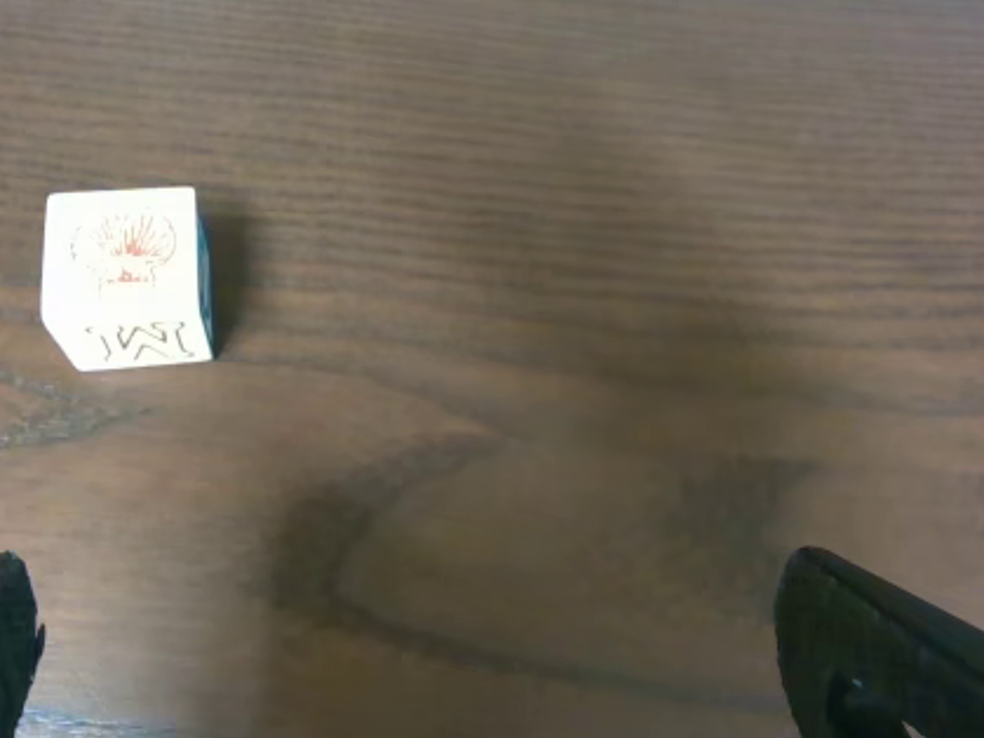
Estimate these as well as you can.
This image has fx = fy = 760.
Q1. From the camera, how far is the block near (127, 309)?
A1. Estimated at 5.9 inches.

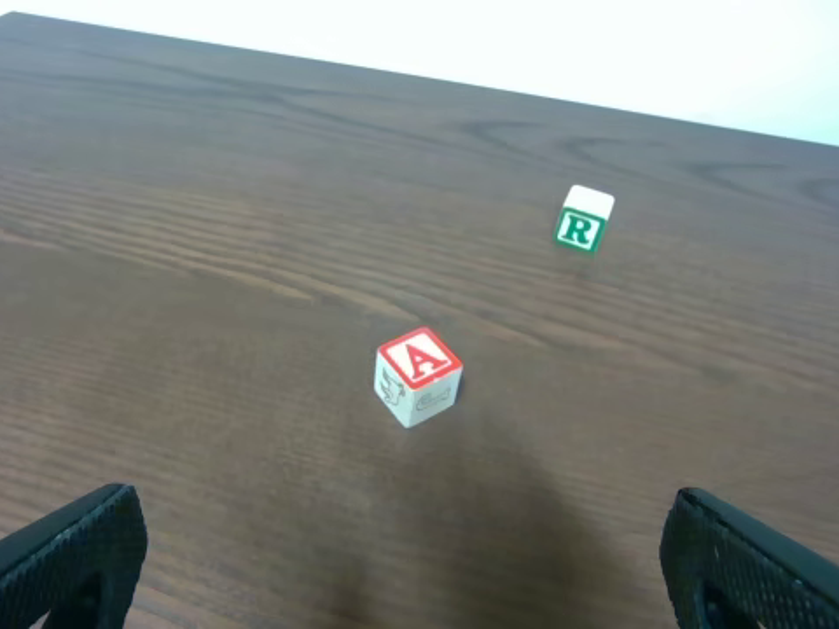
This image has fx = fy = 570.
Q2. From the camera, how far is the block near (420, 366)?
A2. Estimated at 10.3 inches.

